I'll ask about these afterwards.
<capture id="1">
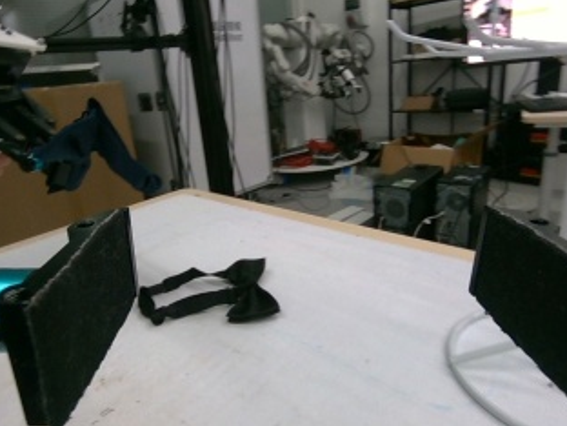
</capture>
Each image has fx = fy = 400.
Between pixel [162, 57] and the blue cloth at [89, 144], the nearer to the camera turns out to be the blue cloth at [89, 144].
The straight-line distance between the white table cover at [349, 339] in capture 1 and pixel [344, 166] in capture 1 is 2.8m.
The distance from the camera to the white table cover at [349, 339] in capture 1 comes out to 0.3m.
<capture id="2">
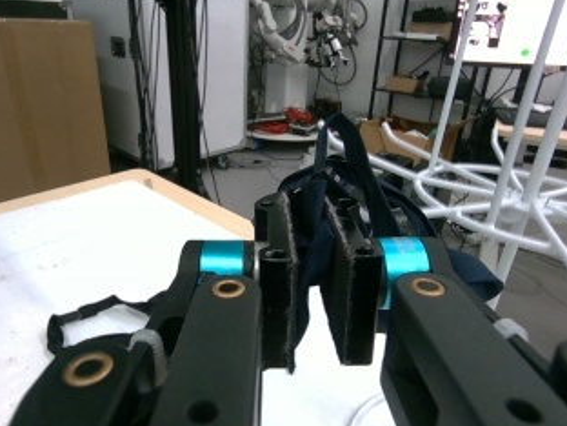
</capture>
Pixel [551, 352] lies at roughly 1.3m from the camera.
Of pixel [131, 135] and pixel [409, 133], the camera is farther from pixel [409, 133].
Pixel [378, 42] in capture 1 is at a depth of 3.3m.
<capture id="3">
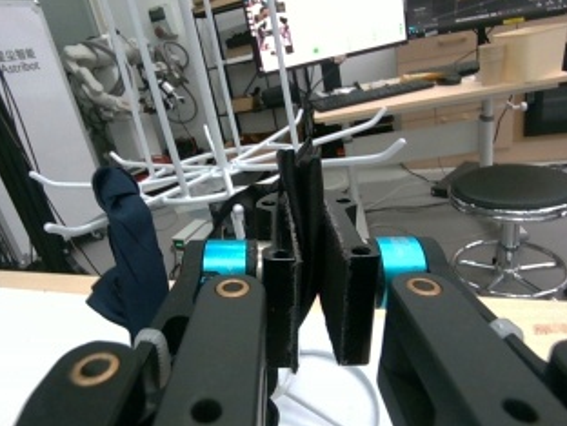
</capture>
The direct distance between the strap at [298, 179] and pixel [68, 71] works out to 2.9m.
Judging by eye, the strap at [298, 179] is 0.1m from the camera.
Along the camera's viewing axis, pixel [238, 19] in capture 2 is 2.3m out.
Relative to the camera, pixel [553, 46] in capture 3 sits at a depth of 1.2m.
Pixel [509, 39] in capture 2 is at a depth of 1.4m.
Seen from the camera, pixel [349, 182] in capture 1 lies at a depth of 2.8m.
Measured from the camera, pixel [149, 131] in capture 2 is 1.4m away.
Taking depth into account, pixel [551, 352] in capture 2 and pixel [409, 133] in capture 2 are 1.6m apart.
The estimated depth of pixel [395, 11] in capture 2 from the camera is 3.0m.
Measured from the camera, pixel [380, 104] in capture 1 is 3.4m away.
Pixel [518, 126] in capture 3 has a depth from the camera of 2.2m.
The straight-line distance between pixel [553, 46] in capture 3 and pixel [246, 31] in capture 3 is 2.2m.
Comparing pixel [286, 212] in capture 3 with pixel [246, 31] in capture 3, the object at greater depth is pixel [246, 31] in capture 3.
